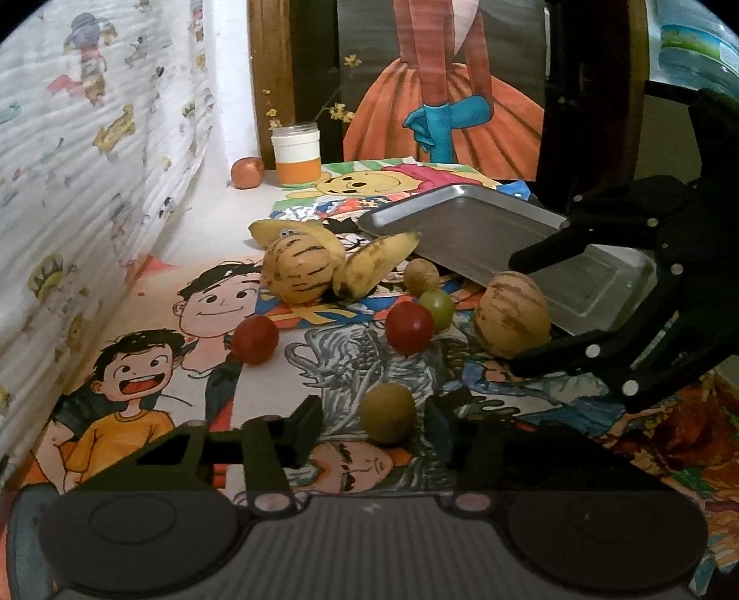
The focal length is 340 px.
Operator: Hey, how wide's the reddish fruit at [255, 338]? Reply in plain English.
Robot: I'd estimate 2.7 centimeters.
Operator: how wide would u say the striped yellow melon at [296, 267] is
Reply in plain English.
Robot: Close to 5.1 centimeters.
Operator: Compare the depth of the striped yellow melon at [296, 267] and the reddish fruit at [255, 338]. Which is farther? Reply in plain English.
Robot: The striped yellow melon is deeper.
Operator: width check, the small brown ball-shaped fruit at [386, 407] vs 6 centimeters: is it wider
Robot: No.
